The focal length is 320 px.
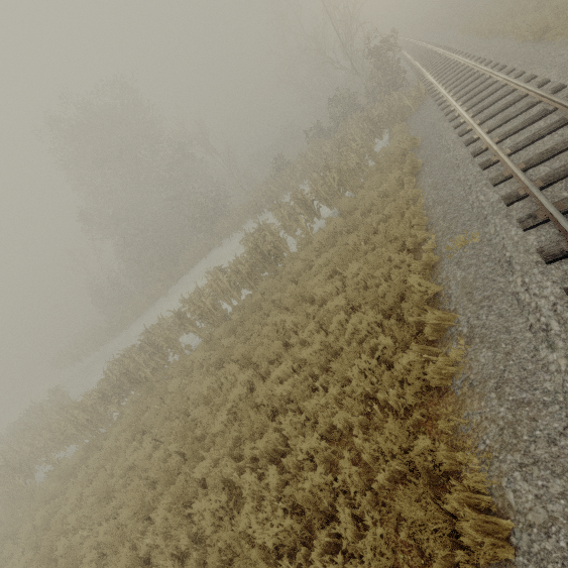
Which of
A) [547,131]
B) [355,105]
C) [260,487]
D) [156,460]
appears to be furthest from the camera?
[355,105]

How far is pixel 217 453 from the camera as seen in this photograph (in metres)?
7.69

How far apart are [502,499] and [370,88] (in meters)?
28.0

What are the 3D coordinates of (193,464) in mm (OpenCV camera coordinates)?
(-2251, 4469, 8051)

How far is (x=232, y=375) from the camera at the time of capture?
1035cm

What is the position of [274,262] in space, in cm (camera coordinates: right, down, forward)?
(-42, -98, 1487)

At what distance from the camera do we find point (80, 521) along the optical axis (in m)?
9.70

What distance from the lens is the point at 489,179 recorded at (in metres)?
7.54

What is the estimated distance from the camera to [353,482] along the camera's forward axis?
5.05 m

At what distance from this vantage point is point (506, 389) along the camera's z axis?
424cm

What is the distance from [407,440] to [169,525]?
582 cm

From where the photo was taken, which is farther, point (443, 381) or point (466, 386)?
point (443, 381)

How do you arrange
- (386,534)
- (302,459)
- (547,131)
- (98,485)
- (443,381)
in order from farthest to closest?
(98,485)
(547,131)
(302,459)
(443,381)
(386,534)

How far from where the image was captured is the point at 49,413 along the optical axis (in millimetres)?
19923

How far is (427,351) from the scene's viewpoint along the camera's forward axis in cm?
583

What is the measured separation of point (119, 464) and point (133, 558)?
4.52 m

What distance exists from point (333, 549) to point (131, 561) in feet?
16.0

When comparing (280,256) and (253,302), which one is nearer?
(253,302)

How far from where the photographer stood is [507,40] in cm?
1524

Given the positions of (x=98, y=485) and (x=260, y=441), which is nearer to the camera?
(x=260, y=441)

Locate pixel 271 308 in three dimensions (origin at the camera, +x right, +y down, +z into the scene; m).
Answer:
(-0.45, 0.88, 11.86)
